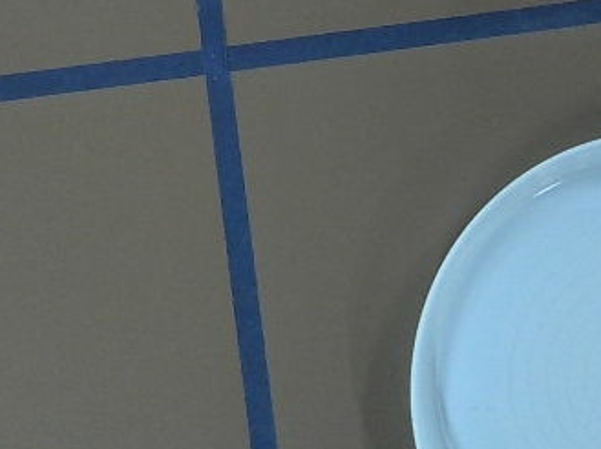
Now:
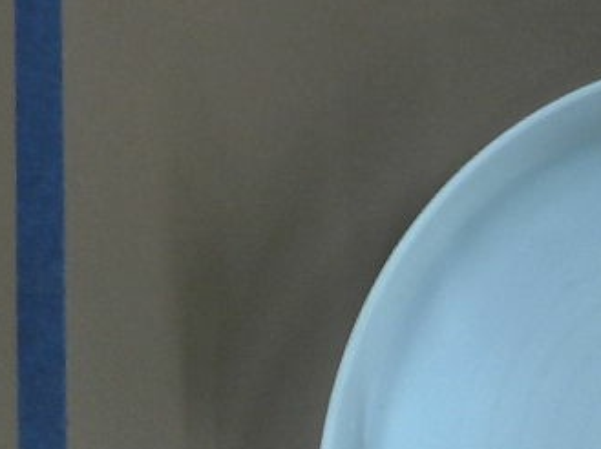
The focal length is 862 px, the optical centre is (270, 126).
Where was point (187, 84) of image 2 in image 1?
[317, 179]
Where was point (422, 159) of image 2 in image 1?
[462, 208]
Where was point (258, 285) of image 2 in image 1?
[371, 292]
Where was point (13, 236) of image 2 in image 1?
[229, 277]
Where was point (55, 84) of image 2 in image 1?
[242, 188]
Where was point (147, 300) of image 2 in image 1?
[308, 307]
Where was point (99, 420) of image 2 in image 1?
[289, 378]
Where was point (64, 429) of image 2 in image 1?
[270, 385]
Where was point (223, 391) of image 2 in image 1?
[358, 356]
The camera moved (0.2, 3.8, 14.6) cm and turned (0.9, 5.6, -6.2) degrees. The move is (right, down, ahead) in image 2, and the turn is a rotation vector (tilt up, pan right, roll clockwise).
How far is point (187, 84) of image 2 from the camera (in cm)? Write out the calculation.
In image 1: (317, 179)
Lens distortion: small
Corrected for the turn = (317, 179) rotated by (-0.9, -5.6, 6.2) degrees = (226, 193)
Shift in y = 193 − 84 = 109 px
Pixels from centre = 193 − 126 = 67 px
Depth = (focal length × move down − pixels from centre × move ahead) / shift = (862 × 3.8 − 67 × 14.6) / 109 = (3275.6 − 978.2) / 109 = 2297.4 / 109 = 21.1 cm
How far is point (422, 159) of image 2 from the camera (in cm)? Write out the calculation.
In image 1: (462, 208)
Lens distortion: small
Corrected for the turn = (462, 208) rotated by (-0.9, -5.6, 6.2) degrees = (365, 236)
Shift in y = 236 − 159 = 77 px
Pixels from centre = 236 − 126 = 110 px
Depth = (focal length × move down − pixels from centre × move ahead) / shift = (862 × 3.8 − 110 × 14.6) / 77 = (3275.6 − 1606) / 77 = 1669.6 / 77 = 21.7 cm
